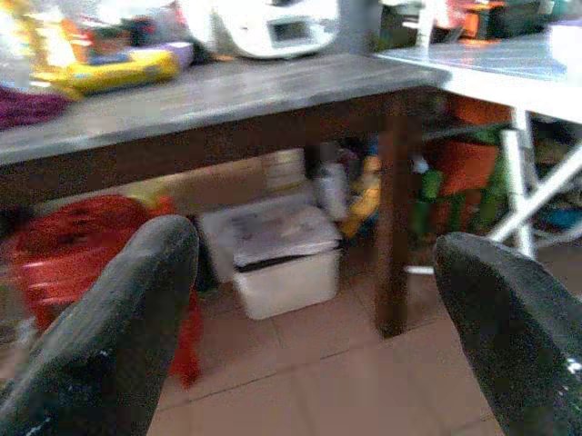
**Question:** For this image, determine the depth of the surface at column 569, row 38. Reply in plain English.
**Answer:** Measured from the camera, the surface at column 569, row 38 is 46.9 cm away.

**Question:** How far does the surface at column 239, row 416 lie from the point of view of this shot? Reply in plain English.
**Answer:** The surface at column 239, row 416 has a depth from the camera of 84.0 cm.

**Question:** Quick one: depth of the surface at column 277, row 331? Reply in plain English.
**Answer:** From the viewpoint of this photo, the surface at column 277, row 331 is 102.5 cm away.

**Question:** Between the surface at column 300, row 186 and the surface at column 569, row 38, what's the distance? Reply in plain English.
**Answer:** From the surface at column 300, row 186 to the surface at column 569, row 38 it is 77.7 cm.

